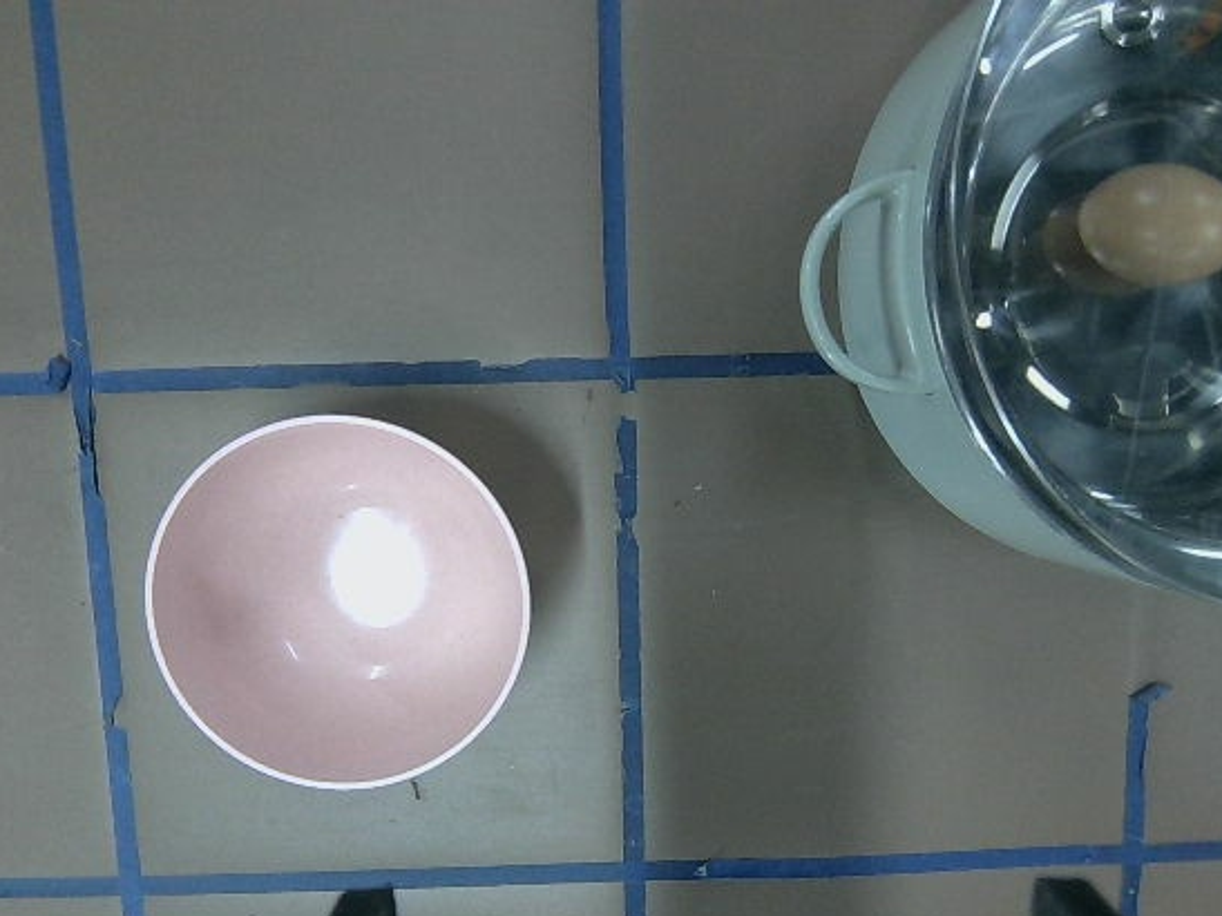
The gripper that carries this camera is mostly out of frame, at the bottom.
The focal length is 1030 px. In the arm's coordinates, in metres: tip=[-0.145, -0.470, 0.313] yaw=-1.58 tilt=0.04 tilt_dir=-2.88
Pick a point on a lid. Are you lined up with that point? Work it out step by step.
Lid: pixel (1135, 206)
Going straight down, the gripper lands at: (647, 566)
Error right in the image ≈ 0.155 m
Error up in the image ≈ 0.137 m
Image right, in the arm's axes = (cos(yaw), sin(yaw)) = (cos(-1.58), sin(-1.58)) = (-0.009, -1.000)
Image up, in the arm's axes = (-sin(yaw), cos(yaw)) = (1.000, -0.009)
Move = error right * image right + error up * image up = 0.155 * (-0.009, -1.000) + 0.137 * (1.000, -0.009) = (0.136, -0.156) m
Goal = tip + move = (-0.145, -0.470) + (0.136, -0.156) = (-0.009, -0.626) m
Length of the move = sqrt(0.136^2 + (-0.156)^2) = 0.207 m
Lined up (within 0.02 m)? 0.207 >= 0.02, so no
